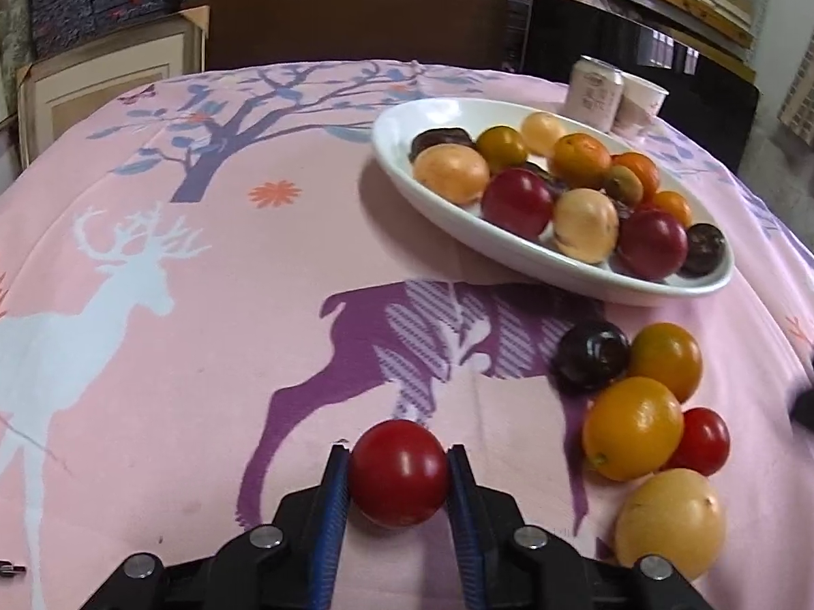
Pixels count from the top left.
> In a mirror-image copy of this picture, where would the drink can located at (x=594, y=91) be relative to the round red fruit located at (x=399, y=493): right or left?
left
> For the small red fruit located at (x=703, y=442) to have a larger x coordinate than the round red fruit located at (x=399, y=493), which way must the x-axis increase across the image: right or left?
right
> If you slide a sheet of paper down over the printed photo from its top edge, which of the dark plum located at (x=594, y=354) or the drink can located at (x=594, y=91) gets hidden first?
the drink can
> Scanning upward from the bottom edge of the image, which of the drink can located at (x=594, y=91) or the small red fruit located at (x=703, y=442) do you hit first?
the small red fruit
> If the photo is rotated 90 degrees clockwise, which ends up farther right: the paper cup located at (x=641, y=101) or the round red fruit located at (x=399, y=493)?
the paper cup
